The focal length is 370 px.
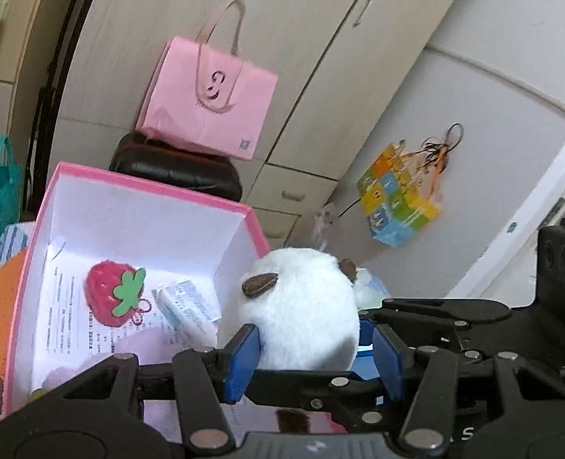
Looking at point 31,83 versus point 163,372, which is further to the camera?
point 31,83

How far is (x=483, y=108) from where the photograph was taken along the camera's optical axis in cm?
94.4

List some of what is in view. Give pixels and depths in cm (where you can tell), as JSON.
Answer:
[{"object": "pink box", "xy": [45, 220]}, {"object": "white tissue pack", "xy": [190, 308], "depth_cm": 35.0}, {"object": "red strawberry plush", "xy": [111, 301], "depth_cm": 29.7}]

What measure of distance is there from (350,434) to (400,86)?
55.67 inches

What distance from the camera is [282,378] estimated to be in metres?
0.139

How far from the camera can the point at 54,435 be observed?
0.169ft

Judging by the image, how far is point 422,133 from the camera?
1.143 meters

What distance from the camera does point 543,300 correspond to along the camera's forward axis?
173 millimetres

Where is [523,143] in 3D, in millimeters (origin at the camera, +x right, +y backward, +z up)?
(640, -814, 243)

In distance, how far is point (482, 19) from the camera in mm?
971

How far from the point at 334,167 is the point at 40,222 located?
1231 mm

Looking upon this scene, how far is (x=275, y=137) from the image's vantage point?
1193mm

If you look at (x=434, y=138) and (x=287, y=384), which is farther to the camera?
(x=434, y=138)

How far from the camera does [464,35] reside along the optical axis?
3.413 ft

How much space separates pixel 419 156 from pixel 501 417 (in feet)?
3.614

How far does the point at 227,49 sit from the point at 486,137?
77.9 centimetres

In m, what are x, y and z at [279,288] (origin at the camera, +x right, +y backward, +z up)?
(-0.001, -0.157, -0.025)

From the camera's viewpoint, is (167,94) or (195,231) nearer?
(195,231)
